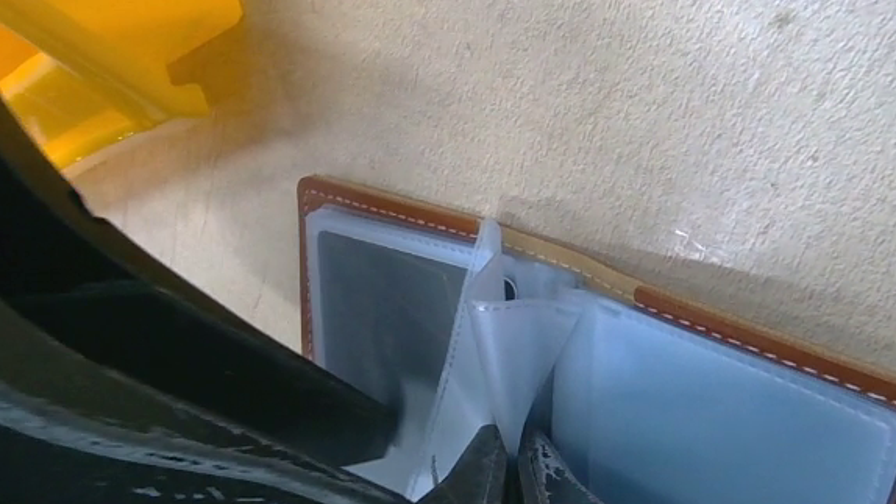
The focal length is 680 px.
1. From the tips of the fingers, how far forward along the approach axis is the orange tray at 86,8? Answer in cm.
About 6.0 centimetres.
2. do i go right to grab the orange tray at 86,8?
No.
